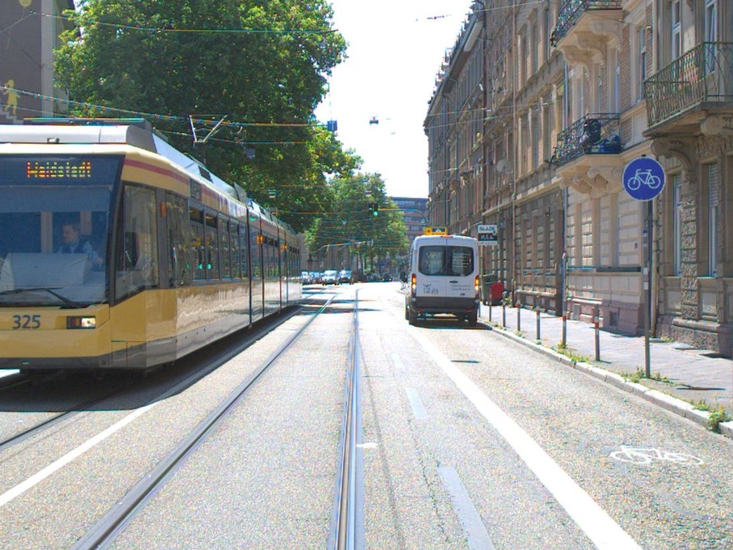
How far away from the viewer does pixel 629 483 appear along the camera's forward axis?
7.94 metres

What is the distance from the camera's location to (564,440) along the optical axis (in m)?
9.99

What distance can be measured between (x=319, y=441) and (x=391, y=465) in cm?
146

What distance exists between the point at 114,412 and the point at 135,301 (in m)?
2.09

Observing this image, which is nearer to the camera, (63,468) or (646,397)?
(63,468)

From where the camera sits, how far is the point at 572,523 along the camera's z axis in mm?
6724

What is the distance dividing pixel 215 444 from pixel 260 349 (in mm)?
11777

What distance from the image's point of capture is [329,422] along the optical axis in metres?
11.2

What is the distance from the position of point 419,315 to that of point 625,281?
724cm

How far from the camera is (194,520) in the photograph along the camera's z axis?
6835 mm

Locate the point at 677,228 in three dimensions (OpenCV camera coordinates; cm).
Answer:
(672, -97, 2308)

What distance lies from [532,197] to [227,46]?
14307 mm

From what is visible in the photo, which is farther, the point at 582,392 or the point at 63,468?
the point at 582,392

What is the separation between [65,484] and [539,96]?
32365mm

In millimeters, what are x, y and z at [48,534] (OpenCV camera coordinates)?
(-1891, 1471, 6488)

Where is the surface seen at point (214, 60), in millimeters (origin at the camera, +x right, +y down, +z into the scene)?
(-6156, -8262, 43814)

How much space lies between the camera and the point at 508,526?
6530mm

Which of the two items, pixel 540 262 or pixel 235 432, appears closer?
pixel 235 432

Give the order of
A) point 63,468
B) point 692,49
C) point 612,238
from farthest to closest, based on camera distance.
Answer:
point 612,238
point 692,49
point 63,468

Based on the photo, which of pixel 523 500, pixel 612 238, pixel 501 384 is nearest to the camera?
pixel 523 500

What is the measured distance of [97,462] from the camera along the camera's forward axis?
8858 millimetres

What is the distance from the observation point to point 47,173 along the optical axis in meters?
13.9

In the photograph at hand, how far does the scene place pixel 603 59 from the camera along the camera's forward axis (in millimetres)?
28418
